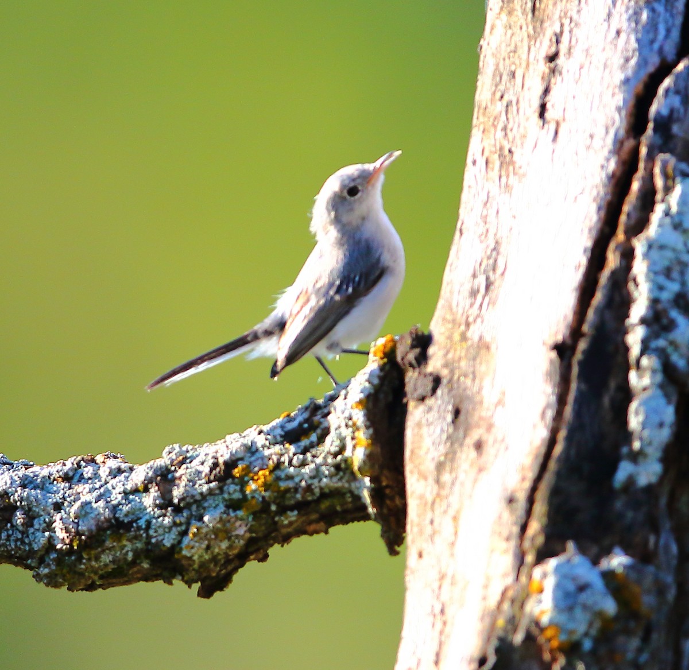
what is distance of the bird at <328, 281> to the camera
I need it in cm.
about 39.6 cm
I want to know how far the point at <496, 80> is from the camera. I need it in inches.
about 10.8 in
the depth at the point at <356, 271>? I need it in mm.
about 396 mm
